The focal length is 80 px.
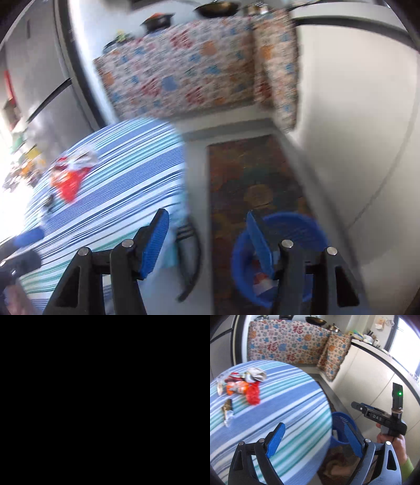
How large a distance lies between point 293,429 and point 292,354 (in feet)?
2.81

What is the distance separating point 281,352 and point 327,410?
802 mm

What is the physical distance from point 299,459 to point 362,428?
0.73 metres

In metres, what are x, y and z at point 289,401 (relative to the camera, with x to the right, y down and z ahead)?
(-0.081, 0.004, 0.253)

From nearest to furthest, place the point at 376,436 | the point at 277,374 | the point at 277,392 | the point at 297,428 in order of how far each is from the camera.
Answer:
the point at 297,428 → the point at 277,392 → the point at 277,374 → the point at 376,436

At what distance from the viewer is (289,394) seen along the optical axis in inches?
10.73

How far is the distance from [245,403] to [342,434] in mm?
704

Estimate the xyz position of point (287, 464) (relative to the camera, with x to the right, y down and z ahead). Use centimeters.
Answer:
(-6.0, 14.6, 13.1)

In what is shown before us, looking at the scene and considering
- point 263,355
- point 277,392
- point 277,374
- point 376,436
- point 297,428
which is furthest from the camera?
point 263,355

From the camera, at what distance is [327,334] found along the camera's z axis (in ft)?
2.31

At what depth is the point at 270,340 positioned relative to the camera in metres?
0.54

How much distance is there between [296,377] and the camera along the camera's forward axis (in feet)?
1.19

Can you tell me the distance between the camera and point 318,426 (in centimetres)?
22.4

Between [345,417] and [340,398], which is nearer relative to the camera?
[345,417]

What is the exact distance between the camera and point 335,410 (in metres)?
0.97

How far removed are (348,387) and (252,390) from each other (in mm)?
797

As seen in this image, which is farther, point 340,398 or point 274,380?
point 340,398

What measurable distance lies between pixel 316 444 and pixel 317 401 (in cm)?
15.4

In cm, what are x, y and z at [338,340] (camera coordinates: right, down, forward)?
(27.2, -65.7, 67.8)

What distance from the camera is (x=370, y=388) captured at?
0.55 m

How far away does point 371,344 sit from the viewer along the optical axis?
412mm

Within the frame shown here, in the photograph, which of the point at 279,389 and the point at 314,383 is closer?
the point at 279,389

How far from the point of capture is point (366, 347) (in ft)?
1.51
